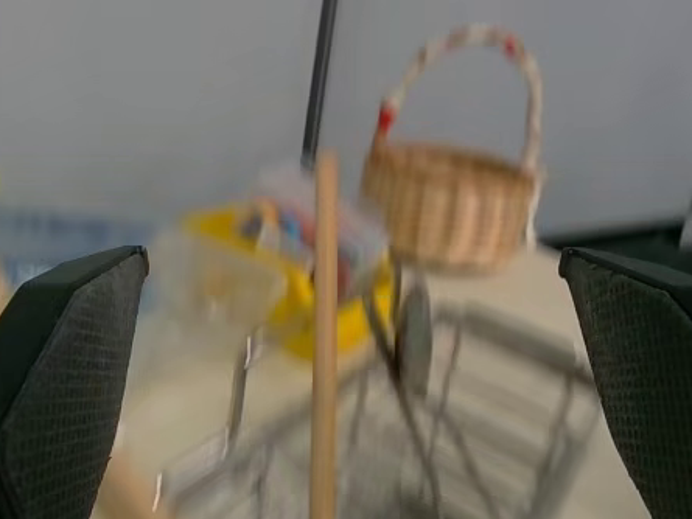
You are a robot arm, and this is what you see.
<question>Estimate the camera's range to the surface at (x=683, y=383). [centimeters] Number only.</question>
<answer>8</answer>
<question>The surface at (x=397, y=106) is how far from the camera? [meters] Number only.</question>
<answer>0.68</answer>
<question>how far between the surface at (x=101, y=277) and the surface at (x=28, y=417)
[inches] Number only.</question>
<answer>1</answer>
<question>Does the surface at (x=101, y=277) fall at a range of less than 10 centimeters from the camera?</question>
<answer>Yep.</answer>
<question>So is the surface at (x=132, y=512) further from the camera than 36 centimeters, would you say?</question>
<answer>Nope.</answer>
